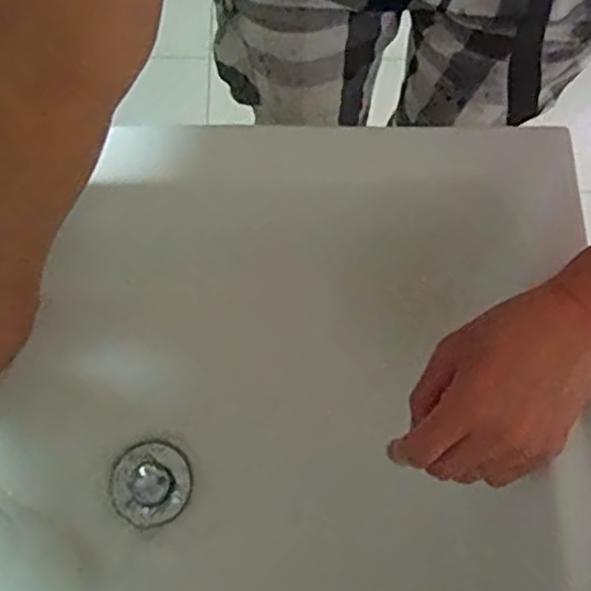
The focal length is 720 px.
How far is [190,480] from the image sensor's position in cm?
57.7

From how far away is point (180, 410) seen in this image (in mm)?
590

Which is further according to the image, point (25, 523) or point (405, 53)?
point (405, 53)

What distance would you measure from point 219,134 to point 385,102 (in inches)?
18.06

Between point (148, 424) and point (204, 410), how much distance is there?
46mm

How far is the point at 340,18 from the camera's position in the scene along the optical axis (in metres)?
0.614

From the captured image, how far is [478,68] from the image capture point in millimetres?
704

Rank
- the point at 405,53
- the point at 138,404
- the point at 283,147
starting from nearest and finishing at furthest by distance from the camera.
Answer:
the point at 283,147, the point at 138,404, the point at 405,53

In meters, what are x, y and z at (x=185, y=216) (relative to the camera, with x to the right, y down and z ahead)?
(-0.080, -0.057, 0.523)

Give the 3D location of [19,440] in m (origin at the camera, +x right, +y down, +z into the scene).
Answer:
(-0.215, 0.112, 0.572)

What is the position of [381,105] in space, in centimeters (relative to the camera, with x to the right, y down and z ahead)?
(10.7, -23.8, 89.0)

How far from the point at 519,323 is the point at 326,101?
0.393m

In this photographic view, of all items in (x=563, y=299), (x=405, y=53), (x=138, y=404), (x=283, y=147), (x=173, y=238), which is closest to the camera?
(x=563, y=299)

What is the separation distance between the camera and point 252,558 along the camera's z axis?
1.788 ft

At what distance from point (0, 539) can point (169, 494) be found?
12.7 centimetres

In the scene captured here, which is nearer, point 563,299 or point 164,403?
point 563,299

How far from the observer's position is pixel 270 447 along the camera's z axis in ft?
1.907

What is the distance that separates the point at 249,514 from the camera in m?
0.562

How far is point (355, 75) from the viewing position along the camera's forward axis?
2.289 feet

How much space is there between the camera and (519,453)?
0.380m

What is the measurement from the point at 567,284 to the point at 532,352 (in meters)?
0.044

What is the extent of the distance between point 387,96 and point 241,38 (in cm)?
28.9

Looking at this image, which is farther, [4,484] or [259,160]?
[4,484]
